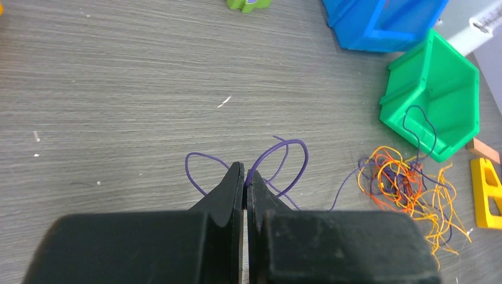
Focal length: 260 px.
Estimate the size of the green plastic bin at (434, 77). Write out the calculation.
Physical size ≈ 17.1 cm
Edges: (392, 62), (475, 135)
Size in the image = sqrt((475 - 392)^2 + (135 - 62)^2) = 111 px
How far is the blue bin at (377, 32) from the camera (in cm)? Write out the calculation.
Physical size ≈ 16.9 cm
Edges: (329, 26), (433, 26)
Size in the image = 433 - 329 = 104 px
Depth = focal length * physical size / size in the image = 260 * 16.9 / 104 = 42.2 cm
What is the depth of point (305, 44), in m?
0.403
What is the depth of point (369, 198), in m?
0.355
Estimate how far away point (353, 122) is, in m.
0.390
